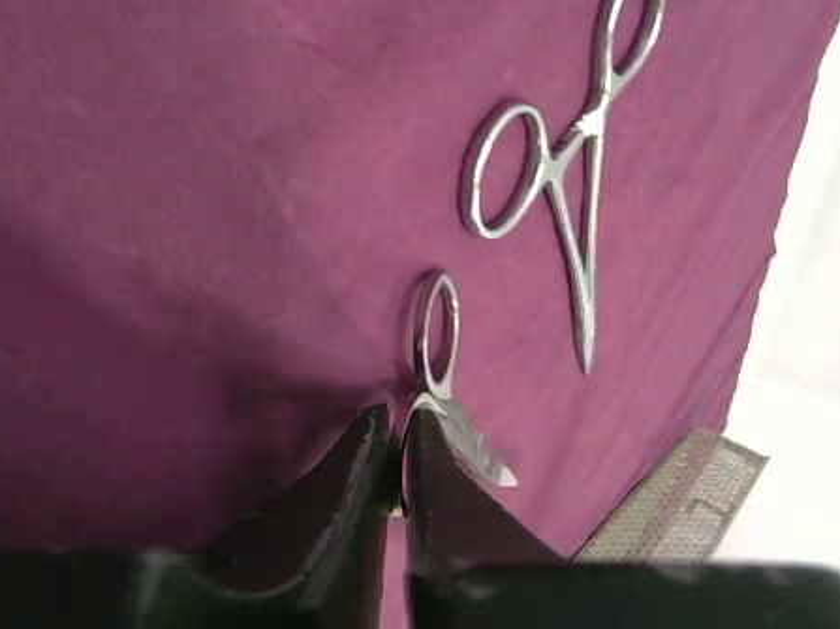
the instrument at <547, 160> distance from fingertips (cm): 7
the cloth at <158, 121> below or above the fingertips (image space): above
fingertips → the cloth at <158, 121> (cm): 8
